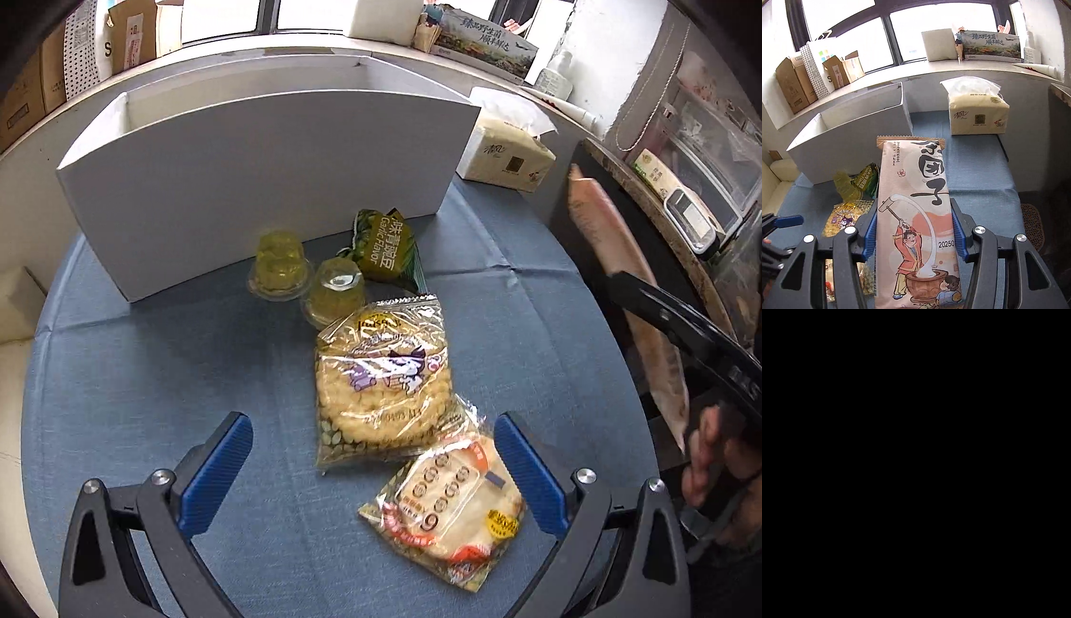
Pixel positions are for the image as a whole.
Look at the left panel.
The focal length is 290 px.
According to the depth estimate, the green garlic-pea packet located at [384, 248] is 0.19 m from the camera.
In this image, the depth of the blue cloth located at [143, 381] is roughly 0.14 m.
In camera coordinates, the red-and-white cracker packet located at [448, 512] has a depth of 0.12 m.
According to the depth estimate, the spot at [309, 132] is 0.14 m from the camera.
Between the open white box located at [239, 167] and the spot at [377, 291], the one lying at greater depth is the spot at [377, 291].
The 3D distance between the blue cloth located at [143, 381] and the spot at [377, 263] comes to 0.17 m.
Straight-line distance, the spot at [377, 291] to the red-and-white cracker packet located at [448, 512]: 0.15 m.
